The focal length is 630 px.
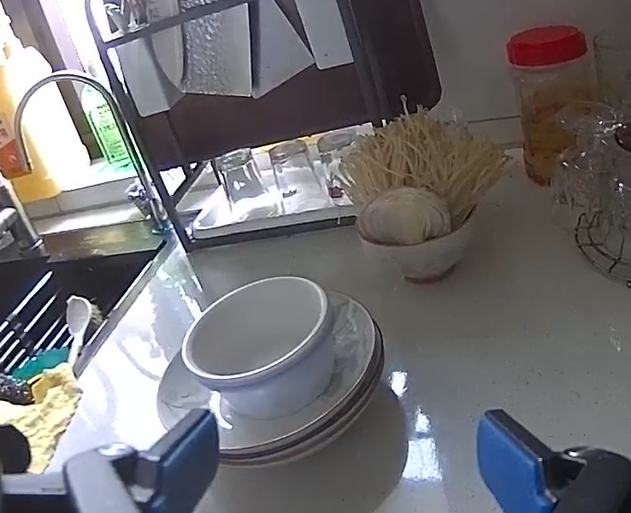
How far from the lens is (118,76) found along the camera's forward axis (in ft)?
2.282

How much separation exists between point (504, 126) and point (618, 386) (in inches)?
17.30

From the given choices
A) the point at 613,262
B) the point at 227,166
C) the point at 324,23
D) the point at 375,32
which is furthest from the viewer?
the point at 227,166

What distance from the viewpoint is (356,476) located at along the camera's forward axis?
437mm

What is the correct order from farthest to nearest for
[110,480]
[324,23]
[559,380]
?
1. [324,23]
2. [559,380]
3. [110,480]

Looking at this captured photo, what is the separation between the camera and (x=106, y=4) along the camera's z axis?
0.659 meters

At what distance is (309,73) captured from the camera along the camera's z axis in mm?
682

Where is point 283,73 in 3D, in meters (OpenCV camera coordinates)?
(-0.036, -0.202, 0.682)

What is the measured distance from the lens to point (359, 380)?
440 millimetres

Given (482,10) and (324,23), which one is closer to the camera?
(324,23)

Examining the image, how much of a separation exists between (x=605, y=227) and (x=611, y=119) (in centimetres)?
12.3

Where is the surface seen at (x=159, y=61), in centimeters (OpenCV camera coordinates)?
(-17.8, -22.1, 68.1)

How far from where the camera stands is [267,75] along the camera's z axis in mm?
684

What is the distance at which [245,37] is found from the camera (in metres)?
0.649

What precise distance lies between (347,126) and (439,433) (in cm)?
40.3

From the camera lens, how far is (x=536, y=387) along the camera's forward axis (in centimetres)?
45.4

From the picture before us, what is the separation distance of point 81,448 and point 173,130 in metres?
0.433

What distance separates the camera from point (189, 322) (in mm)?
676

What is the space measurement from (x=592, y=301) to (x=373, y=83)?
31.5cm

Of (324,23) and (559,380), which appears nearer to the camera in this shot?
(559,380)

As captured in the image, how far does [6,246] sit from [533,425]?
0.975 meters

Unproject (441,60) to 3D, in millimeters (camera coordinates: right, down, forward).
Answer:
(155, -245, 751)

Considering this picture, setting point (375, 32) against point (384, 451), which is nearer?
point (384, 451)
